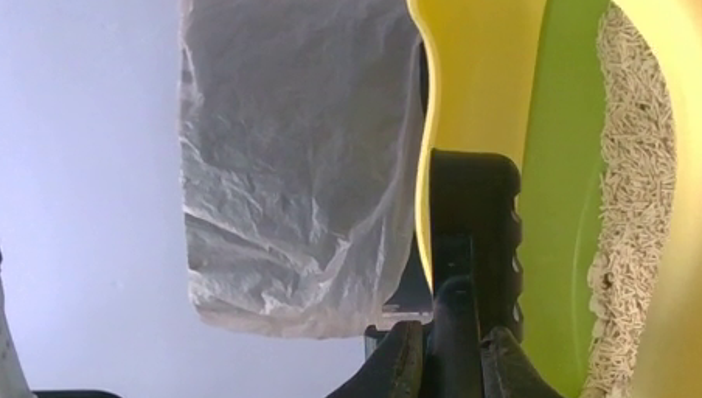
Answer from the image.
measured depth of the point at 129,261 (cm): 90
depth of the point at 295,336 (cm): 43
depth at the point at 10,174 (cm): 84
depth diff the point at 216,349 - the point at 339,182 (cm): 60
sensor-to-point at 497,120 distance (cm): 35
